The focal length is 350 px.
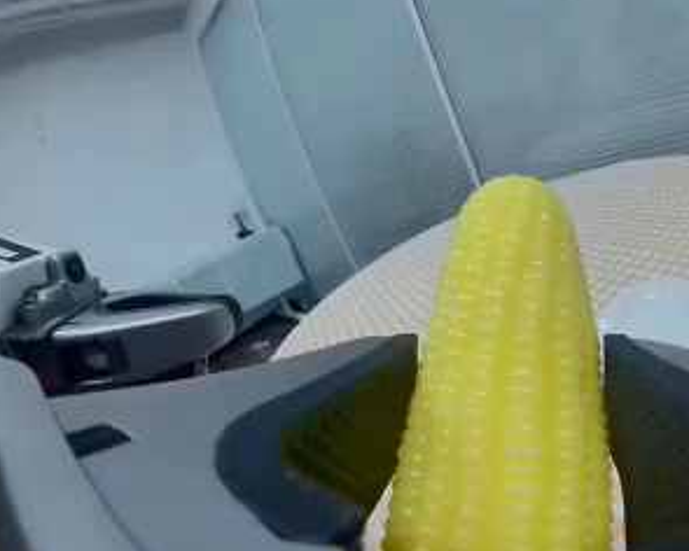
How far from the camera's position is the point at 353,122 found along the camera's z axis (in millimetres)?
1551

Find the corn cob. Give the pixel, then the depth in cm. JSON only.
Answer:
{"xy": [493, 437], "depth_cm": 8.3}

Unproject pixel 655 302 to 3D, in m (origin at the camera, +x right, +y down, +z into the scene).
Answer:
(0.305, 0.050, 0.277)

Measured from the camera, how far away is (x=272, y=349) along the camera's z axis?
9.009 feet

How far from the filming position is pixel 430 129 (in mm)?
1235

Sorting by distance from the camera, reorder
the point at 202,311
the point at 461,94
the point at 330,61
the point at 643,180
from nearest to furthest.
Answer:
the point at 202,311 → the point at 643,180 → the point at 461,94 → the point at 330,61

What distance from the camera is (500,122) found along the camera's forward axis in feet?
3.262

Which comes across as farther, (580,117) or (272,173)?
(272,173)

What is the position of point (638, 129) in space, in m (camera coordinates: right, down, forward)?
(0.767, -0.364, 0.662)

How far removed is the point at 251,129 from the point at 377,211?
1211 mm

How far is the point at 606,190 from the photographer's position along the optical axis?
59.7 centimetres

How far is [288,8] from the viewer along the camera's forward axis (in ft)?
4.991

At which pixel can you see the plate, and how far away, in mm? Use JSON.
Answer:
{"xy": [662, 311], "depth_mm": 264}

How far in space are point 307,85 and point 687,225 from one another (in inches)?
69.11

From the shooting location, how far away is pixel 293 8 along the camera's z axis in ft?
4.912

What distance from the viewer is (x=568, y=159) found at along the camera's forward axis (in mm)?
881

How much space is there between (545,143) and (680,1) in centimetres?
58.6

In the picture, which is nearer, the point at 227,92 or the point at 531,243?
the point at 531,243

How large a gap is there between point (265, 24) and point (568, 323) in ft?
7.181
